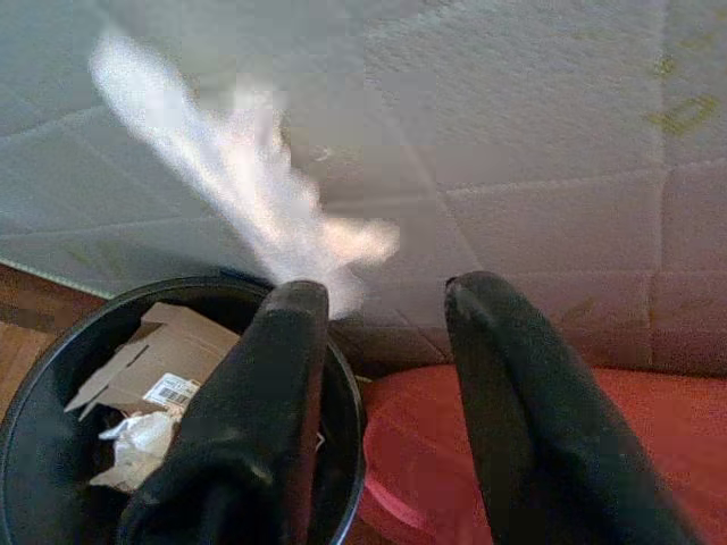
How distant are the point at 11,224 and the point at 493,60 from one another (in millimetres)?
480

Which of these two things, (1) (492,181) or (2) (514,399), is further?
(1) (492,181)

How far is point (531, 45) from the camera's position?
0.162 m

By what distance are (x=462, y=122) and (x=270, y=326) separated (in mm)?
158

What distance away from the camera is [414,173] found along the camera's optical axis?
23.8 centimetres

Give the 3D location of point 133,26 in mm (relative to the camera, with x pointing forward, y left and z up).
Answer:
(188, 95, 99)

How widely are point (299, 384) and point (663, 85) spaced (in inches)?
6.89

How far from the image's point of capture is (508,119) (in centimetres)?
19.4

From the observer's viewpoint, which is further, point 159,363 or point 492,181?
point 159,363

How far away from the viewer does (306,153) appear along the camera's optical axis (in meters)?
0.237

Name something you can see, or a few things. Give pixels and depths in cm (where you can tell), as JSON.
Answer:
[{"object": "white tissue", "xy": [245, 193]}, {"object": "black waste bin", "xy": [46, 375], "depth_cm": 40.8}]

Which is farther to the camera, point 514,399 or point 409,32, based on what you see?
point 409,32

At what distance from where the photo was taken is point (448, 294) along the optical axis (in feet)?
0.328

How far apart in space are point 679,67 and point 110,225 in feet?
1.318

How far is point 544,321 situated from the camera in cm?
7.7

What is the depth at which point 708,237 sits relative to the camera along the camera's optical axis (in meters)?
0.225

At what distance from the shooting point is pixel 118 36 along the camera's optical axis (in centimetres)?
19.5

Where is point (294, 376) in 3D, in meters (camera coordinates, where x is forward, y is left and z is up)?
(0.064, 0.010, -0.015)
